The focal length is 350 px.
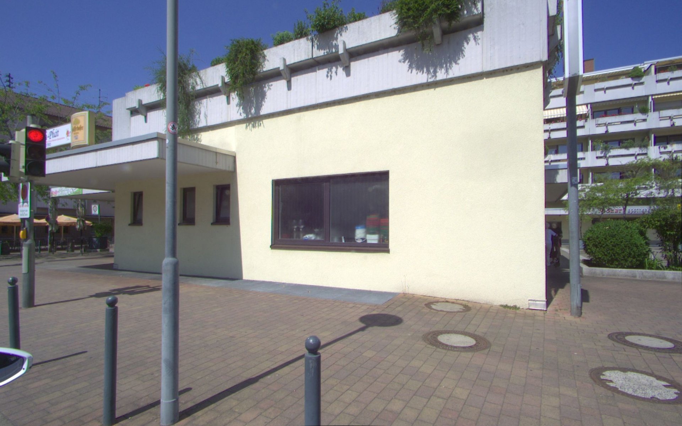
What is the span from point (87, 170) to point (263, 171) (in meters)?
4.75

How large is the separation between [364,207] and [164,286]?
469 cm

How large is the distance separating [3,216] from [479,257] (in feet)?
116

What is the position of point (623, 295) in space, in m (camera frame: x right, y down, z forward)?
(5.72, 1.49, 7.07)

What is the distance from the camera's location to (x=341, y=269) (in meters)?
7.36

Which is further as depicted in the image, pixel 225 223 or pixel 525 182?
pixel 225 223

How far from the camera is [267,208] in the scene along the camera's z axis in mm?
8329

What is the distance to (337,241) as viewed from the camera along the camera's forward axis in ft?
26.5

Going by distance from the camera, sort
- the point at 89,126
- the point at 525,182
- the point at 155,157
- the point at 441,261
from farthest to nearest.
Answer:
the point at 89,126
the point at 155,157
the point at 441,261
the point at 525,182

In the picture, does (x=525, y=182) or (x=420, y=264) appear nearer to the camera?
(x=525, y=182)

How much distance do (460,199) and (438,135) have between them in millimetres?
1226

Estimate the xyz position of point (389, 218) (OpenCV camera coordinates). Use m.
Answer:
(0.94, -0.01, 6.82)

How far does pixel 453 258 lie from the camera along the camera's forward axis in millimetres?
6274

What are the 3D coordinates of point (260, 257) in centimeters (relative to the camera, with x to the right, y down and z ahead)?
(-193, 87, 839)

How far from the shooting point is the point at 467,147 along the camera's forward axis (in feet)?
20.4

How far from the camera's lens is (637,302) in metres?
6.38

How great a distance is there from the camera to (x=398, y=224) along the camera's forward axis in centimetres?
676

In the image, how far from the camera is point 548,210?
569 cm

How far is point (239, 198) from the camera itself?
877 centimetres

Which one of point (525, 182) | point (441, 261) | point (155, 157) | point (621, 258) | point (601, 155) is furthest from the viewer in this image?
point (601, 155)

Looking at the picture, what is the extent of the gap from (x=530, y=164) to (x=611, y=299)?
3249mm

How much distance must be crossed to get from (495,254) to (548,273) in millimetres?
818

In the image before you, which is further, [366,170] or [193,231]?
[193,231]
